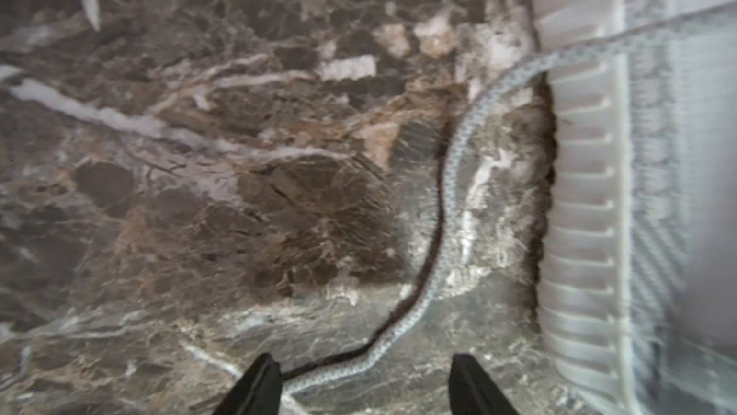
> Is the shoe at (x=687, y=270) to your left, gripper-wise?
No.
